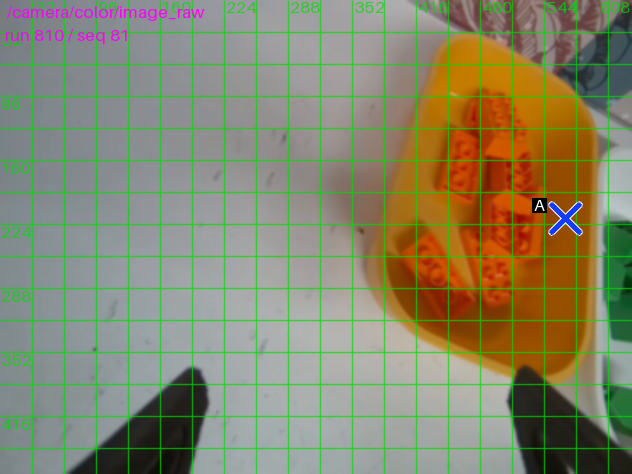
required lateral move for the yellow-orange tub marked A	right
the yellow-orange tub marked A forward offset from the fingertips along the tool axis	17 centimeters
